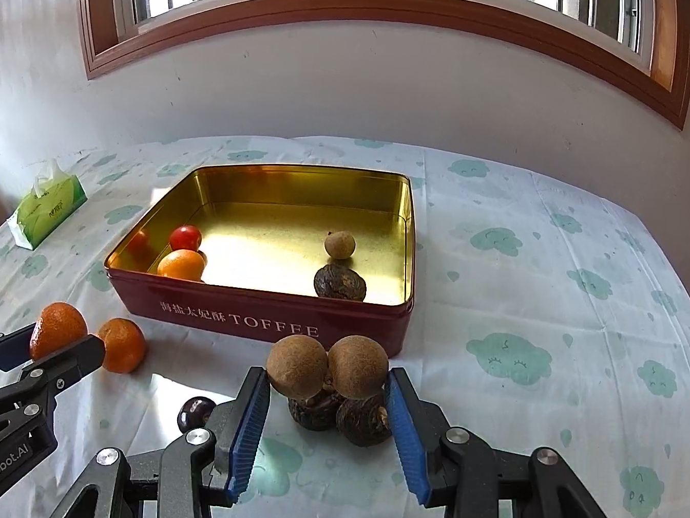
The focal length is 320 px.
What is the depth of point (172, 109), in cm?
63.1
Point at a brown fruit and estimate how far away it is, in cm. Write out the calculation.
Pixel: (298, 359)
Endpoints: (288, 397), (304, 335)
Apparent span = sqrt((304 - 288)^2 + (397 - 335)^2) = 64 px
Physical span ≈ 2.3 cm
Distance from the camera = focal length * physical span / apparent span = 320 * 2.3 / 64 = 11.5 cm
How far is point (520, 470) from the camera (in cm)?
6.3
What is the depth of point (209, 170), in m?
0.320
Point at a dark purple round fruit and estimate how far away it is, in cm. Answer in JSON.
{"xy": [195, 411], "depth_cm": 16.0}
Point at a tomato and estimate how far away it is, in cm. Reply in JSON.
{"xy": [187, 237], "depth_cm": 26.7}
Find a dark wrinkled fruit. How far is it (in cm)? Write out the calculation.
Pixel: (334, 281)
Endpoints: (314, 279), (365, 284)
Apparent span = sqrt((365 - 314)^2 + (284 - 279)^2) = 51 px
Physical span ≈ 3.7 cm
Distance from the camera = focal length * physical span / apparent span = 320 * 3.7 / 51 = 23.2 cm
